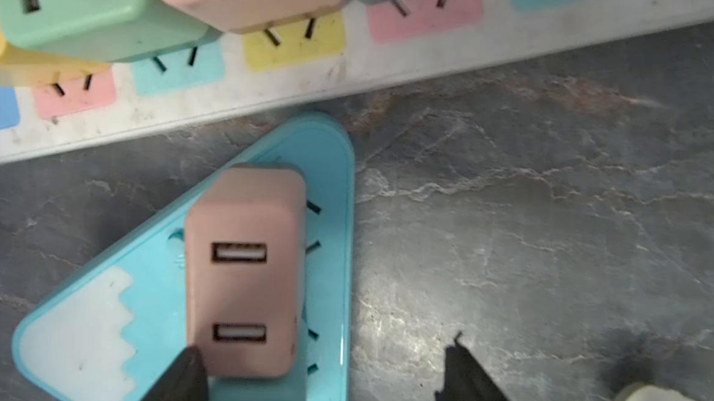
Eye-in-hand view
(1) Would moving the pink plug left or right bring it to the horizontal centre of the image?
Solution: Right.
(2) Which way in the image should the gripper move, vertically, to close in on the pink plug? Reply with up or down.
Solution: Up.
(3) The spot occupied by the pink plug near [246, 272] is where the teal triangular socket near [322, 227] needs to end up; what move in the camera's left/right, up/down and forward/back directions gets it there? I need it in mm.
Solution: 18 mm to the left, 3 mm down, 37 mm back.
